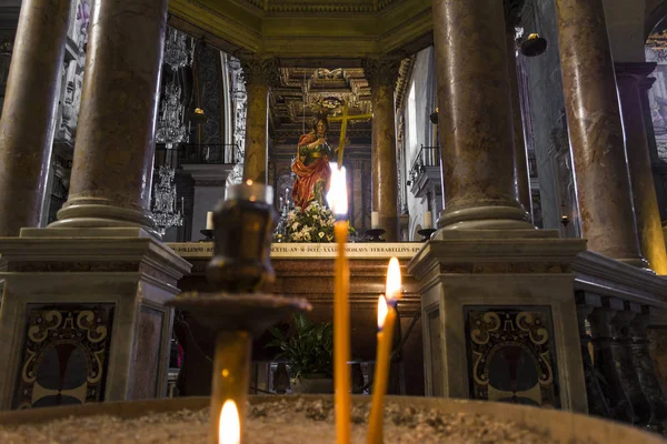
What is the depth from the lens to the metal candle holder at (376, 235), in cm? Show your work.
Edge pixels: (365, 232), (385, 231)
Actual size across the line of sight ≈ 25.9 cm
Size in pixels = sqrt((385 - 365)^2 + (232 - 231)^2) = 20 px
Focal length ≈ 490 px
Depth = focal length * actual size / size in pixels = 490 * 25.9 / 20 = 634.5 cm
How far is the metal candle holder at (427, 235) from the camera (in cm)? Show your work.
Edge pixels: (416, 231), (435, 231)
Actual size across the line of sight ≈ 21.7 cm
Size in pixels = 435 - 416 = 19 px
Depth = focal length * actual size / size in pixels = 490 * 21.7 / 19 = 559.6 cm
